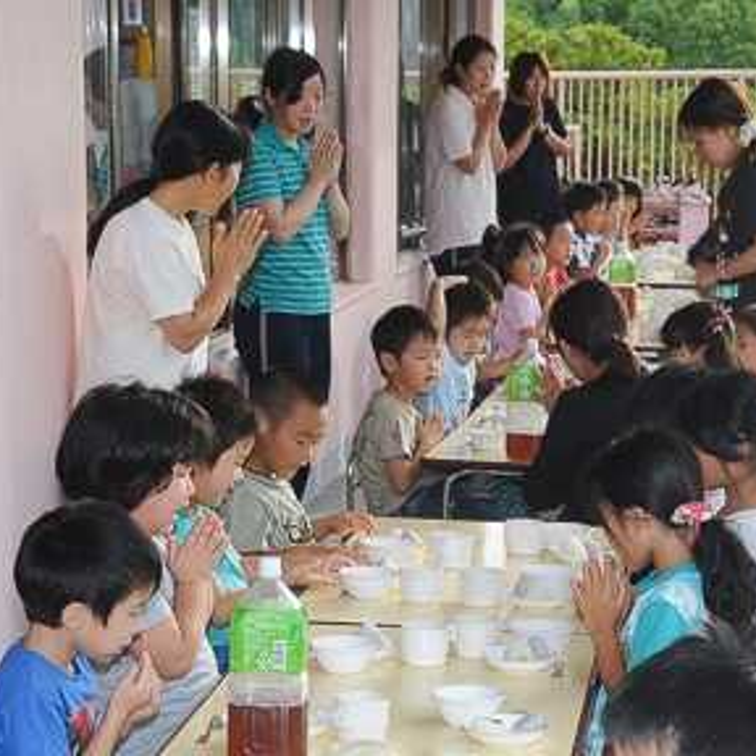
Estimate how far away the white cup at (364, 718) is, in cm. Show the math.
Endpoints: (332, 715), (389, 715)
True size ≈ 8.2 cm
Apparent size = 389 - 332 = 57 px
Focal length ≈ 1870 px
Distance = focal length · true size / apparent size = 1870 · 8.2 / 57 = 269.0 cm
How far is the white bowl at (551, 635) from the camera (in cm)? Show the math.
Endpoints: (511, 621), (569, 642)
True size ≈ 10.6 cm
Apparent size = √((569 - 511)² + (642 - 621)²) = 62 px
Distance = focal length · true size / apparent size = 1870 · 10.6 / 62 = 319.7 cm
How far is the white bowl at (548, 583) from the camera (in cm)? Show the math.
Endpoints: (515, 586), (571, 588)
True size ≈ 10.7 cm
Apparent size = √((571 - 515)² + (588 - 586)²) = 56 px
Distance = focal length · true size / apparent size = 1870 · 10.7 / 56 = 357.3 cm
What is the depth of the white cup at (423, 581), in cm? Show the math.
Endpoints: (399, 583), (442, 583)
True size ≈ 8.1 cm
Apparent size = 442 - 399 = 43 px
Distance = focal length · true size / apparent size = 1870 · 8.1 / 43 = 352.3 cm
